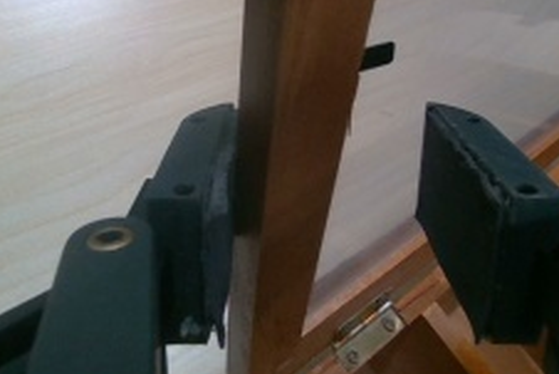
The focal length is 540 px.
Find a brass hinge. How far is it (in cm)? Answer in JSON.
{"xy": [374, 328], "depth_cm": 16.5}
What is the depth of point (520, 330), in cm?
7.4
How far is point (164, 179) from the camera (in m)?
0.076
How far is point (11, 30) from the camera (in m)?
0.251
